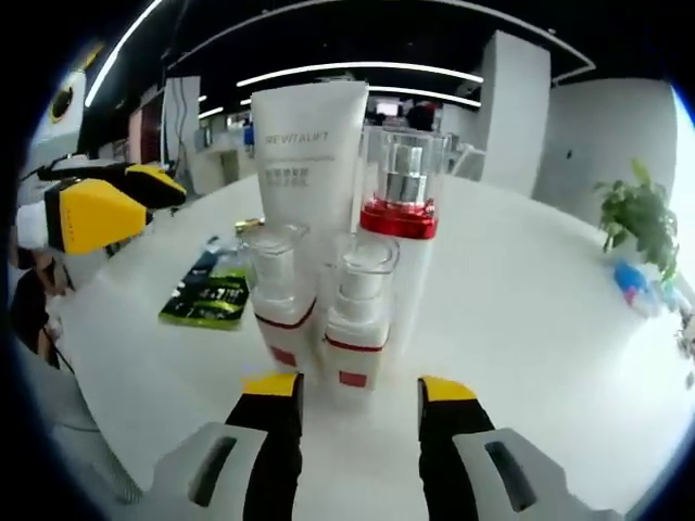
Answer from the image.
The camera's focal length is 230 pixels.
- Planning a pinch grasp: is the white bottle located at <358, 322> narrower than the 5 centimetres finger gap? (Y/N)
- Y
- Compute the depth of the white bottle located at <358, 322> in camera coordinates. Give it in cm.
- Roughly 9.1 centimetres.
